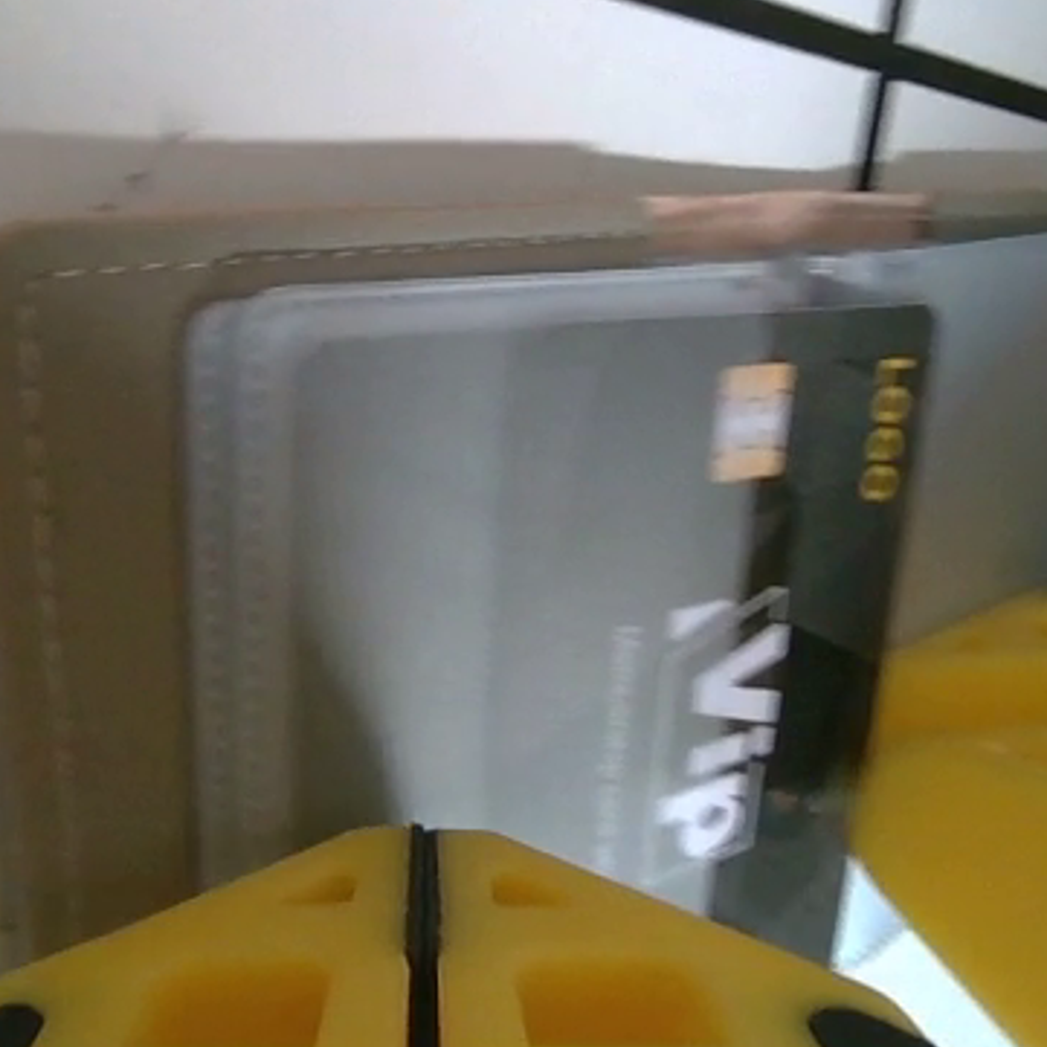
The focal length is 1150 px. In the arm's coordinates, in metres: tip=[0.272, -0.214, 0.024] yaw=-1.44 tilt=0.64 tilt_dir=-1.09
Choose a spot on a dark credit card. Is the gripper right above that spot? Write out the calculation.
Dark credit card: at (648, 575)
Going straight down, the gripper lands at: (333, 804)
Offset right in the picture ≈ 0.028 m
Offset up in the picture ≈ 0.020 m
Picture right, in the arm's axes = (cos(yaw), sin(yaw)) = (cos(-1.44), sin(-1.44)) = (0.130, -0.991)
Picture up, in the arm's axes = (-sin(yaw), cos(yaw)) = (0.991, 0.130)
Move = offset right × picture right + offset up × picture up = 0.028 × (0.130, -0.991) + 0.020 × (0.991, 0.130) = (0.023, -0.025) m
New position = tip + move = (0.272, -0.214) + (0.023, -0.025) = (0.295, -0.239) m
Length of the move = √(0.023² + (-0.025)²) = 0.034 m
Lined up (within 0.02 m)? 0.034 ≥ 0.02, so no
